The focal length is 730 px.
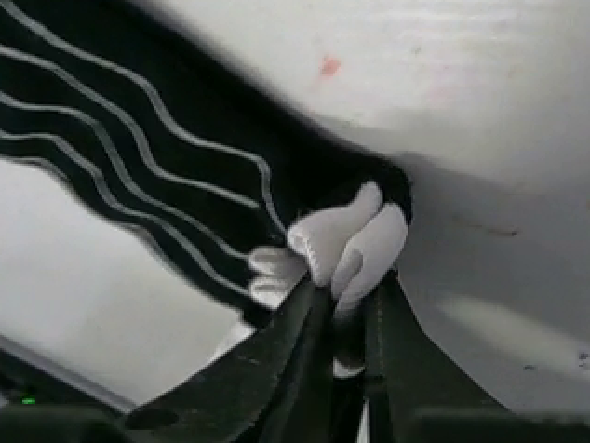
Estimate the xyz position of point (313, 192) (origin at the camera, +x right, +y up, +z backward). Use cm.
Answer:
(0.4, 0.6, -15.4)

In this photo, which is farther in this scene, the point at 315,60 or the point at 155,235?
the point at 155,235

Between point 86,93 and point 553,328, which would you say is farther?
point 86,93

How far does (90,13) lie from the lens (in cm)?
15.7

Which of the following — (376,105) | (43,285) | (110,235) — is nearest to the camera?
(376,105)

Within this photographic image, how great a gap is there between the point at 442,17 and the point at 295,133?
5.0 centimetres

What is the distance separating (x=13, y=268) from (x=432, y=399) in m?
0.326

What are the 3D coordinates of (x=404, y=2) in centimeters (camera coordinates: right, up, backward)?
(1.6, 3.3, -10.7)

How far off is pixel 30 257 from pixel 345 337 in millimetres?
235

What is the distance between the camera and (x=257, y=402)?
0.082m

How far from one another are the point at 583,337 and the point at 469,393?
0.068 meters

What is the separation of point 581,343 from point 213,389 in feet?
0.285

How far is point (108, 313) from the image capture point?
328 millimetres

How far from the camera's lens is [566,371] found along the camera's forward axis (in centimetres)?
15.2

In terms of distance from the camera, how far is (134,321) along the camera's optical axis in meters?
0.313

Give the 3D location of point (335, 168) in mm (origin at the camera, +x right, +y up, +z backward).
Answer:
(9, 11, -149)

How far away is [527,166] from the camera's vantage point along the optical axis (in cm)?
11.6

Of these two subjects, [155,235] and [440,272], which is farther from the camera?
[155,235]

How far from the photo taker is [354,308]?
13.6 cm

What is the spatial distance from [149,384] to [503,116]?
0.305 metres

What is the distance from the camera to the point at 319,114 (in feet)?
0.458

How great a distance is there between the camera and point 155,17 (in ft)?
0.487

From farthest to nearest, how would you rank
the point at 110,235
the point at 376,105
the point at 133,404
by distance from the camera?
the point at 133,404, the point at 110,235, the point at 376,105
